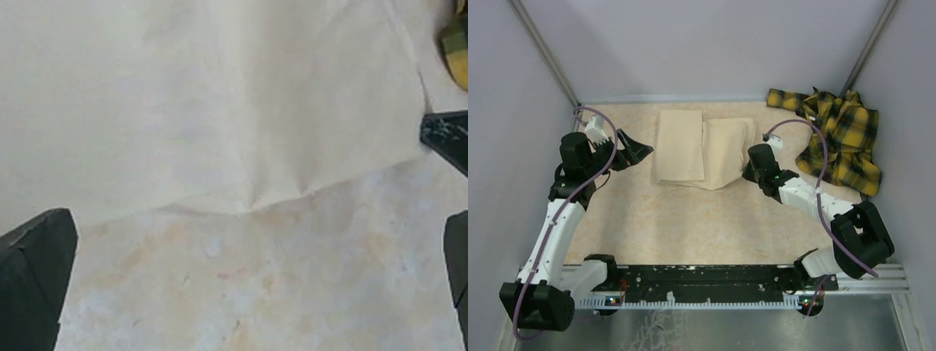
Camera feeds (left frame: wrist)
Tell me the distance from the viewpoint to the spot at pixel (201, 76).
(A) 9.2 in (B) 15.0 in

B

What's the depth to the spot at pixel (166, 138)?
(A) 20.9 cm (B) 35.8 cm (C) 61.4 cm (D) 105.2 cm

B

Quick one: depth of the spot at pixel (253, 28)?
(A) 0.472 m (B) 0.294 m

A

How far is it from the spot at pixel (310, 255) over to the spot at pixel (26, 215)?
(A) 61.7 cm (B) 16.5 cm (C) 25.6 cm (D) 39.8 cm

C

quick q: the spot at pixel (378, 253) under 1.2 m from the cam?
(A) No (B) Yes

B

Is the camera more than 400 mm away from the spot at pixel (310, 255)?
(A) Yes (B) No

A

